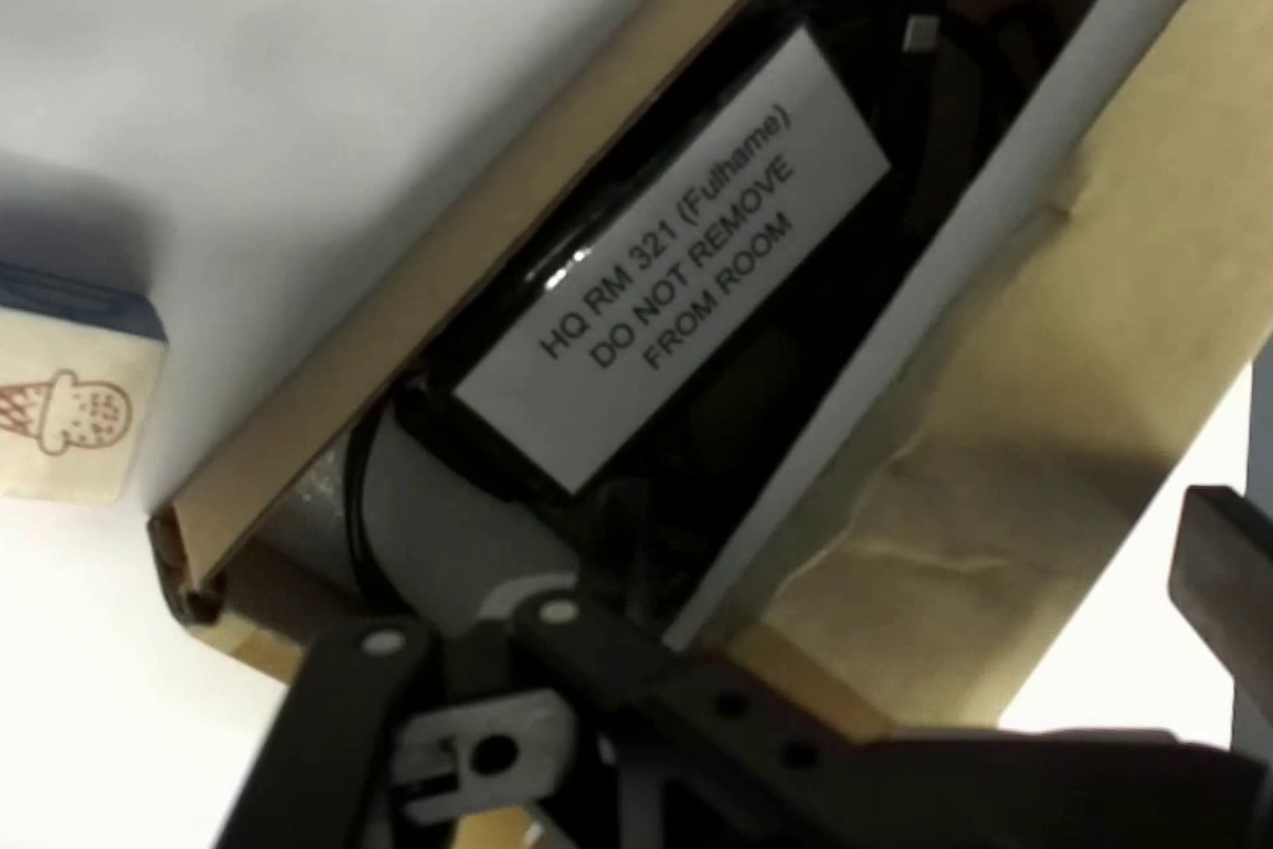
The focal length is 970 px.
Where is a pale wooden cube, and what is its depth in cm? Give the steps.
Pixel: (37, 374)
Edge pixels: (9, 496), (61, 278)
Span in pixels = √((61 - 9)² + (496 - 278)²) = 224 px
Physical span ≈ 3.8 cm
Depth = focal length · physical span / span in pixels = 970 · 3.8 / 224 = 16.5 cm
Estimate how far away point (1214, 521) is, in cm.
14.6
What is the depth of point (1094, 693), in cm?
49.0
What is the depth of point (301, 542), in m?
0.216
